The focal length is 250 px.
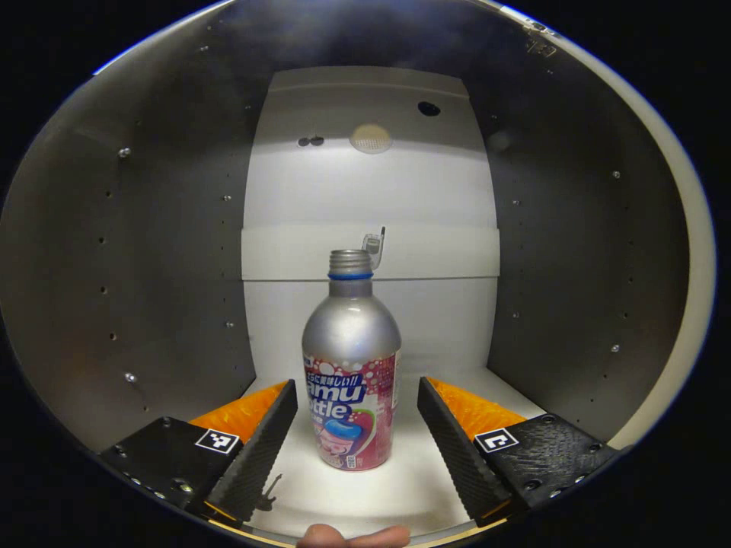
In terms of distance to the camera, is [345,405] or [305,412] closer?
[345,405]

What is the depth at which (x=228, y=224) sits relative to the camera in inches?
9.57

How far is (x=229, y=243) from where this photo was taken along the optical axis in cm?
24.7

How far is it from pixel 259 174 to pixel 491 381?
1.457 ft

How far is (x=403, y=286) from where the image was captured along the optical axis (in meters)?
0.29

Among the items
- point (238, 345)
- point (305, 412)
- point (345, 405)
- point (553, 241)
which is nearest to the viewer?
point (345, 405)

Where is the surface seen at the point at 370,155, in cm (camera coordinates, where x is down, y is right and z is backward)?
(-17.7, 0.7, -28.6)

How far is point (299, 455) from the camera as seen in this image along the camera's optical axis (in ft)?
0.49

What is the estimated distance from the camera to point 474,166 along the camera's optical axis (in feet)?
0.96

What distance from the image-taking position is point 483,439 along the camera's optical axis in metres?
0.06

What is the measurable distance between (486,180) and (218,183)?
1.128ft

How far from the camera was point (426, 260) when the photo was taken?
11.31 inches

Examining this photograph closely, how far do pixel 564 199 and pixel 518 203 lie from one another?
0.264 ft

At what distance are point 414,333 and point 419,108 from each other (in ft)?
1.25

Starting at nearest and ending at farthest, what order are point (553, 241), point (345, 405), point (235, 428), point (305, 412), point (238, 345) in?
point (235, 428) < point (345, 405) < point (553, 241) < point (305, 412) < point (238, 345)

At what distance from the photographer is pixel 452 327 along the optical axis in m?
0.29

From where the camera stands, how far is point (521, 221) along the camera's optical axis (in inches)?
9.40

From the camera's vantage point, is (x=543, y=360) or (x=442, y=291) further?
(x=442, y=291)

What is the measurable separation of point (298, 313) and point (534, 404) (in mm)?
312

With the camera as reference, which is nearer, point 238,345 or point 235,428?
point 235,428

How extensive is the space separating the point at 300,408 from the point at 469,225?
1.078 feet

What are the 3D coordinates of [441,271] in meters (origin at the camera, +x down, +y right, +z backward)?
(-0.004, 0.093, -0.289)

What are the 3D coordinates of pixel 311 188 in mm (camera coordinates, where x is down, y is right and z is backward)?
(-121, -67, -280)
